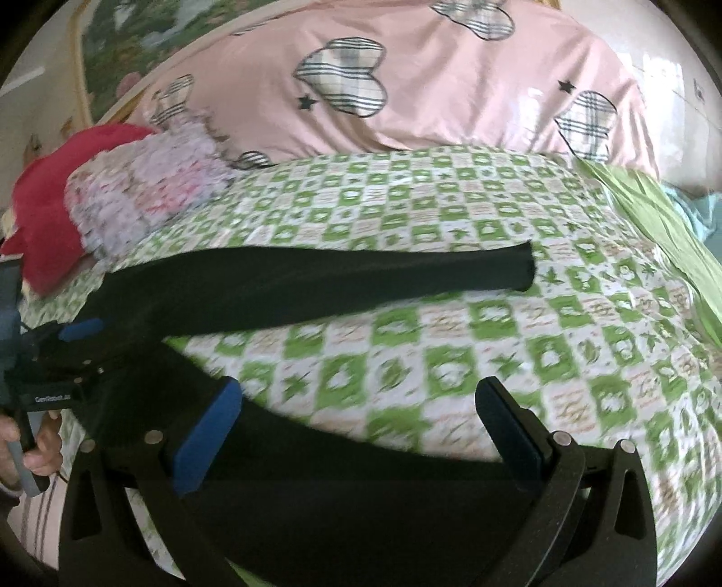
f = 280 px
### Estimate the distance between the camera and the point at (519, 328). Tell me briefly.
I'd estimate 7.8 inches.

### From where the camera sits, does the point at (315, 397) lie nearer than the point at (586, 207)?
yes

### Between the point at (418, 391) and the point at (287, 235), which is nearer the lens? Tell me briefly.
Going with the point at (418, 391).

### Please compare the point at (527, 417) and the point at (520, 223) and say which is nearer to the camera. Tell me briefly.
The point at (527, 417), by the look of it.

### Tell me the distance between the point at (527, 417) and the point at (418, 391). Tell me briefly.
approx 4.3 inches

